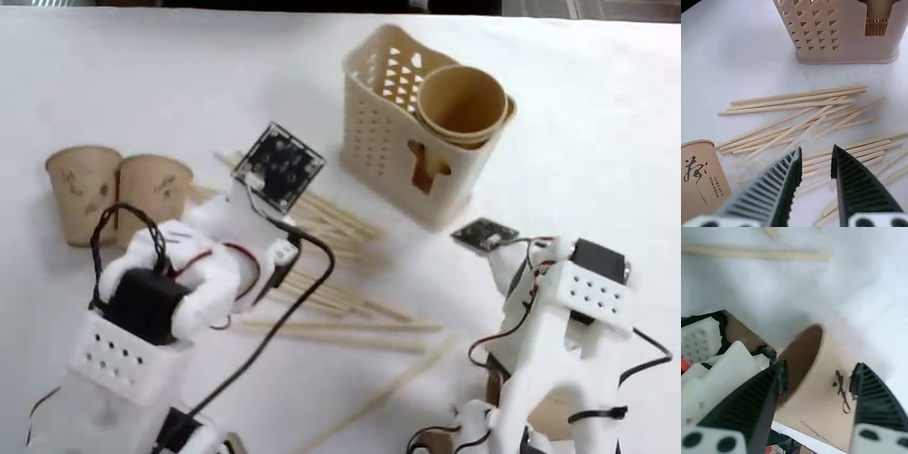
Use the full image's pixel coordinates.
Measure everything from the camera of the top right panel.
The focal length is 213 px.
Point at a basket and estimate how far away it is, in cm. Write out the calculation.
Pixel: (842, 33)
Edges: (788, 32), (904, 32)
Span in the image = 904 - 788 = 116 px
Real span ≈ 13.2 cm
Distance from the camera = focal length × real span / span in the image = 213 × 13.2 / 116 = 24.2 cm
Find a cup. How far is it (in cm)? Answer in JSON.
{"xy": [690, 179], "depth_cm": 22.3}
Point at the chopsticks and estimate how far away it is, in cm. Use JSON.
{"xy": [804, 119], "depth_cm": 29.0}
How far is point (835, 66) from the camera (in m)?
0.309
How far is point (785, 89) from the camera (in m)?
0.310
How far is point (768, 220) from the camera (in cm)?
7.8
